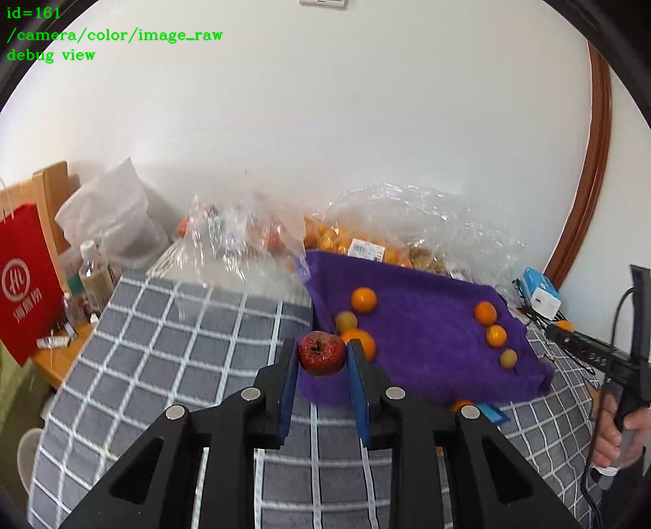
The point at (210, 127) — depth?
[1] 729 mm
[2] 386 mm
2

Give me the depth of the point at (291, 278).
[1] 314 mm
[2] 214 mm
1

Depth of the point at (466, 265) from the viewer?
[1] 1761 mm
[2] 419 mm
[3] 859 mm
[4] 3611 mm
2

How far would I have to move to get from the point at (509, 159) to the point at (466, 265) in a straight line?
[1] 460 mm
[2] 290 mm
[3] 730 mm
2

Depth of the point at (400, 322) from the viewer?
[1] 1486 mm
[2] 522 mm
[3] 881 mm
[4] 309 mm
4

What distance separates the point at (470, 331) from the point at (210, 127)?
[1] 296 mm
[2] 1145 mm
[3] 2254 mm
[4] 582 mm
4

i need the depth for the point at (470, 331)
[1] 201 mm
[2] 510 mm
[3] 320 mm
3

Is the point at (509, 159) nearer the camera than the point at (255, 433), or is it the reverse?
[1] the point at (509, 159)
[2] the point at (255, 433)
2

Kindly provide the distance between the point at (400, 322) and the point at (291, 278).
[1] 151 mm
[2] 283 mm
1

